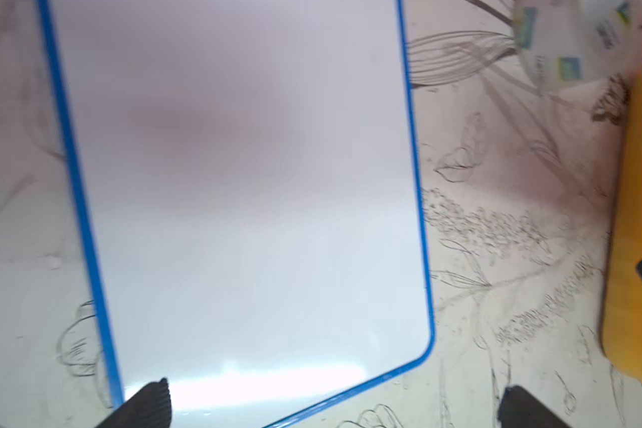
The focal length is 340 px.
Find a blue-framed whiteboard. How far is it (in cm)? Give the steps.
Location: (226, 31)
Edge pixels: (75, 202), (415, 141)
Span in the image = √((415 - 75)² + (202 - 141)²) = 345 px
Real span ≈ 21.3 cm
Depth = focal length × real span / span in the image = 340 × 21.3 / 345 = 21.0 cm
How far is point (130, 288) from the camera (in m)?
0.180
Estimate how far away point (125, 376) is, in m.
0.180
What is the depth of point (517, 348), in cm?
31.3
